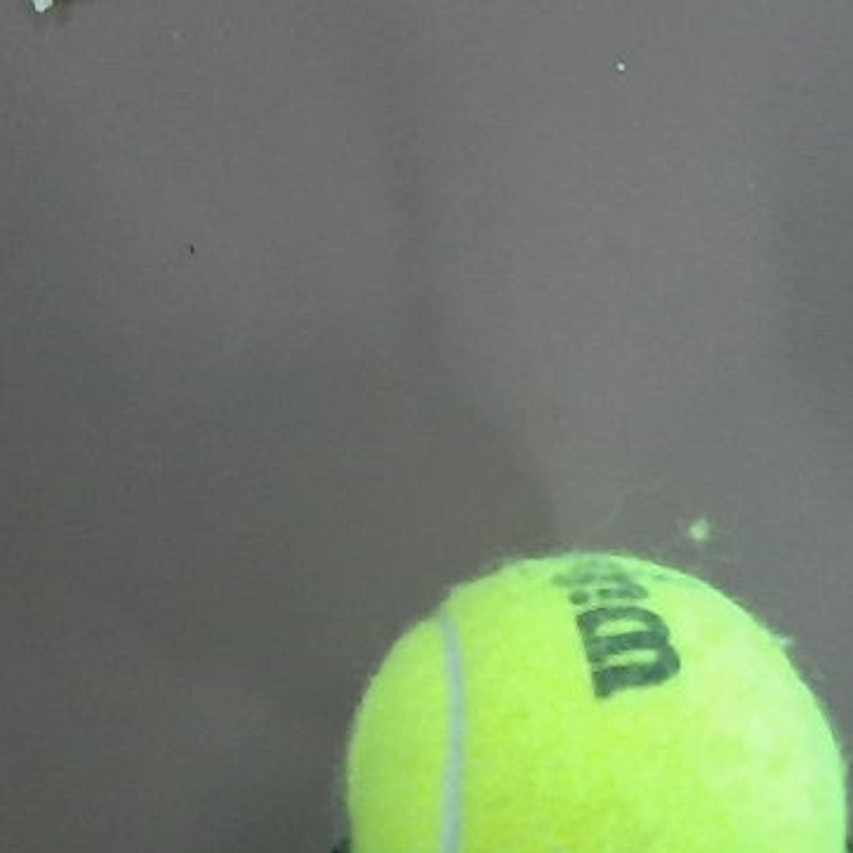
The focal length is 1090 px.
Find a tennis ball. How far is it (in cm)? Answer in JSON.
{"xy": [587, 708], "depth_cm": 11.8}
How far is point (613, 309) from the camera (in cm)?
21.3
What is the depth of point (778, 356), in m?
0.215
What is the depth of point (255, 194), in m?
0.211
